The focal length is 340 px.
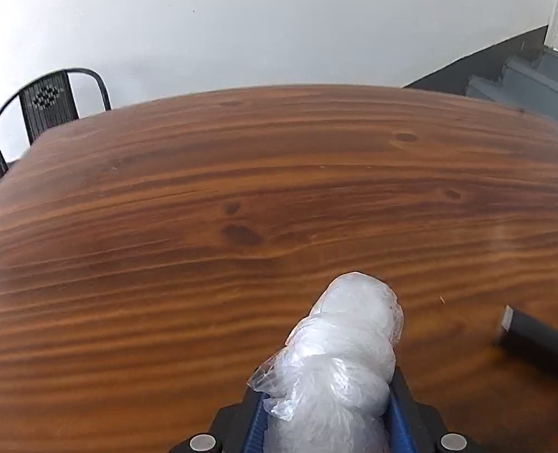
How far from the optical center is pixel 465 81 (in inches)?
62.51

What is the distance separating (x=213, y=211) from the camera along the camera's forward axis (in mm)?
239

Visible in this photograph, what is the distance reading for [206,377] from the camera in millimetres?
141

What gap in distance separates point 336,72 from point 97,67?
1.202 m

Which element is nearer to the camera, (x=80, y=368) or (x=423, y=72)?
(x=80, y=368)

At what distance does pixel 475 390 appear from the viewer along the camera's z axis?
12.7 cm

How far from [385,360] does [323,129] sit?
292 mm

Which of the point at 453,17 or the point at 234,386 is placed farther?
the point at 453,17

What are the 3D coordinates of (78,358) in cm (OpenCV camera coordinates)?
(-10.8, 6.3, 14.8)

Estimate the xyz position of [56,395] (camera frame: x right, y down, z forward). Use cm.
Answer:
(-11.7, 7.7, 13.1)

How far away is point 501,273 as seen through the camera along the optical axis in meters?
0.186

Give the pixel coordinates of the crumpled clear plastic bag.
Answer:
(338, 391)

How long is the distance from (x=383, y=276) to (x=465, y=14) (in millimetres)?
1853

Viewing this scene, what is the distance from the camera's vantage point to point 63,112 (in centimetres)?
133.6

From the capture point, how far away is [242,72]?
1.560 meters

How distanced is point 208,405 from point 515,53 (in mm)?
2176

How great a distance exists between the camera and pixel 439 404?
0.406ft

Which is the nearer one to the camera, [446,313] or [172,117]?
[446,313]
